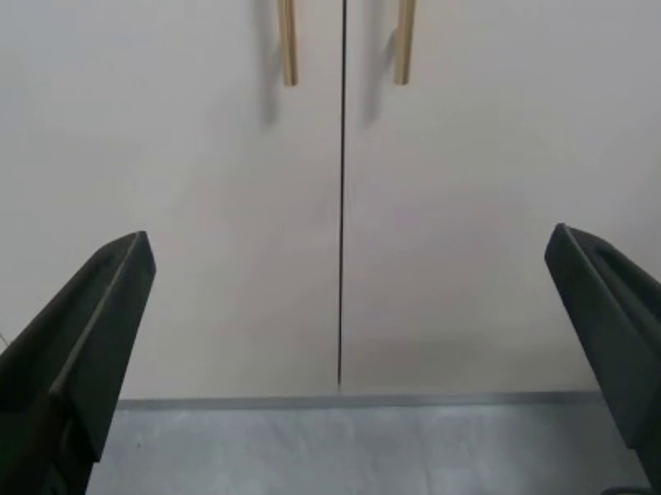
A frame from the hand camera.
[INFO] nearer item, point x=217, y=415 vs point x=319, y=351: point x=319, y=351
[INFO] distant one of point x=158, y=59, point x=502, y=449: point x=502, y=449
[INFO] point-to-point distance point x=187, y=464–point x=27, y=69: 563 mm
[INFO] camera proximity point x=497, y=208 vs point x=187, y=464: point x=497, y=208
[INFO] point x=27, y=69 distance from viewpoint: 387 mm
[INFO] line length point x=319, y=351 to point x=497, y=208: 263 mm
[INFO] point-to-point distance point x=158, y=59–point x=502, y=449: 679 mm
